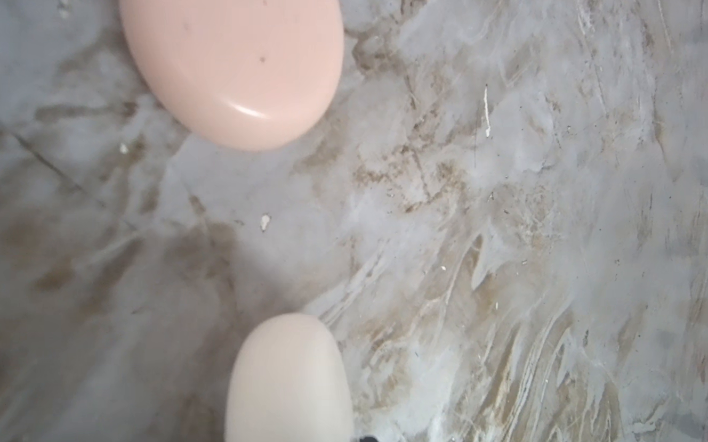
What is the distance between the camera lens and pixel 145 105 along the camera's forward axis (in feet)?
0.26

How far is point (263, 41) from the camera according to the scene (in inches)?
3.06

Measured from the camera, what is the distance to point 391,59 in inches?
5.06

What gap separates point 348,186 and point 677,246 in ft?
1.15

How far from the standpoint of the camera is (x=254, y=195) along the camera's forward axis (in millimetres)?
94

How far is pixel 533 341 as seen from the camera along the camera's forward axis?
0.18 meters

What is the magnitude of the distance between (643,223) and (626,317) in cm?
6.5

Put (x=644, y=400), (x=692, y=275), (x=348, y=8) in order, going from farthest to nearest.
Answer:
(x=692, y=275) → (x=644, y=400) → (x=348, y=8)

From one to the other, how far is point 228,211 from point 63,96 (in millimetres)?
40

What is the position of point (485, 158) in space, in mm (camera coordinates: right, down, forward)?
(54, -23, 162)

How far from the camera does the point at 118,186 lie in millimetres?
74

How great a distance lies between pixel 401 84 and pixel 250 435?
0.365 ft

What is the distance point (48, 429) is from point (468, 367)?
5.57 inches

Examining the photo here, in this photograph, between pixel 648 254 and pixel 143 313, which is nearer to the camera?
pixel 143 313

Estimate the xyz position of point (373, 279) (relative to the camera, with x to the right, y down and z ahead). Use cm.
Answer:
(0.6, 1.9, 12.0)

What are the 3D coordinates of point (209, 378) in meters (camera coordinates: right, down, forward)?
(-0.037, 0.037, 0.084)

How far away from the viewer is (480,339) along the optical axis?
0.514 ft

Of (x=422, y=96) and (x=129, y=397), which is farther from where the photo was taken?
(x=422, y=96)

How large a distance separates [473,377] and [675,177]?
0.939ft

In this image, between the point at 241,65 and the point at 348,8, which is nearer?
the point at 241,65

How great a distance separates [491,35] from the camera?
0.544 feet

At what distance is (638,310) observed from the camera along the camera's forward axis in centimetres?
27.8

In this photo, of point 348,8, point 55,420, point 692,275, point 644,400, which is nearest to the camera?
point 55,420
